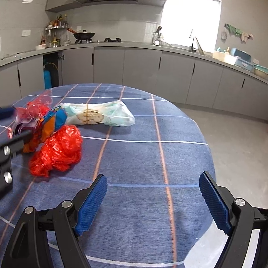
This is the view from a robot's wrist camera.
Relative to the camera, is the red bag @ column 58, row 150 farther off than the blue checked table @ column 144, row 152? No.
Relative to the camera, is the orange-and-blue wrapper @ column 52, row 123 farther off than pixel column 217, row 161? No.
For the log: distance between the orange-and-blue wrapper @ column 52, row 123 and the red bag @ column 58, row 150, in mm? Roughly 37 mm.
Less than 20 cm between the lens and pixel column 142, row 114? No.
